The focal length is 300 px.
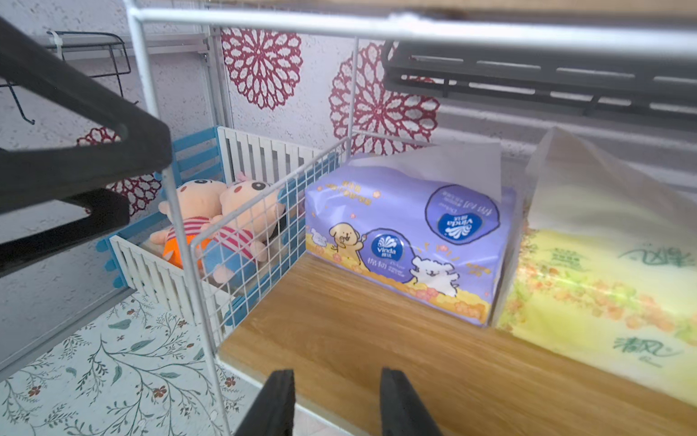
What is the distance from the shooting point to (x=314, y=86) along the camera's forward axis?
1.938 feet

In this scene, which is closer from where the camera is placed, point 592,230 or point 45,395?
point 592,230

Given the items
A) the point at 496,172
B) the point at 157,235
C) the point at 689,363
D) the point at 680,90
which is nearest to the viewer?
the point at 689,363

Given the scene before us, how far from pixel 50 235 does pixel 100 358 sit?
0.421 m

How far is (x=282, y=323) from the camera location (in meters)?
0.195

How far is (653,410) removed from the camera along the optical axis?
161 millimetres

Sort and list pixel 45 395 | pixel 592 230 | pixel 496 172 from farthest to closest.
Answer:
pixel 45 395 → pixel 496 172 → pixel 592 230

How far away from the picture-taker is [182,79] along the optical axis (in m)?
0.615

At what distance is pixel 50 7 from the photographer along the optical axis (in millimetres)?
412

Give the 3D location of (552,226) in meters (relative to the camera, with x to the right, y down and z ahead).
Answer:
(0.124, 0.005, 0.191)

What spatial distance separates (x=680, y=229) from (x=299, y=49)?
1.879 feet

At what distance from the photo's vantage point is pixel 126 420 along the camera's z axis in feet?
1.210

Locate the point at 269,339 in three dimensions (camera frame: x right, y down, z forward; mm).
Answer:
(-48, 69, 184)

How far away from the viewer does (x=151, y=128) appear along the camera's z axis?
110mm

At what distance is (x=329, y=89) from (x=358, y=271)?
445 mm

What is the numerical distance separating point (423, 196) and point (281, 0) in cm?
15.4

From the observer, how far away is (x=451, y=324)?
20.1cm

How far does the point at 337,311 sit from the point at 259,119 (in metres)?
0.580

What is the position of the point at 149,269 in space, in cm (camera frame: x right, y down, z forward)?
(-31.8, 7.7, 47.3)

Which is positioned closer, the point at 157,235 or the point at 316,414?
the point at 316,414

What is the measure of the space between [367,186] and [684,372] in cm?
18.6

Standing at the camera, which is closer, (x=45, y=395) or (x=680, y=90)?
(x=680, y=90)

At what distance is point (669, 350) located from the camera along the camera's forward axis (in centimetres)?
15.0
